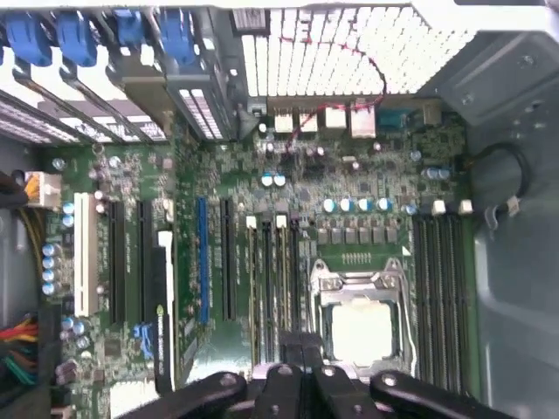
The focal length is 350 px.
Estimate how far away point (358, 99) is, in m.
0.232
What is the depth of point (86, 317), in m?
0.251
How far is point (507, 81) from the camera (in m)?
0.172
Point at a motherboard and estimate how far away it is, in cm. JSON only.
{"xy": [193, 249], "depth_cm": 22.3}
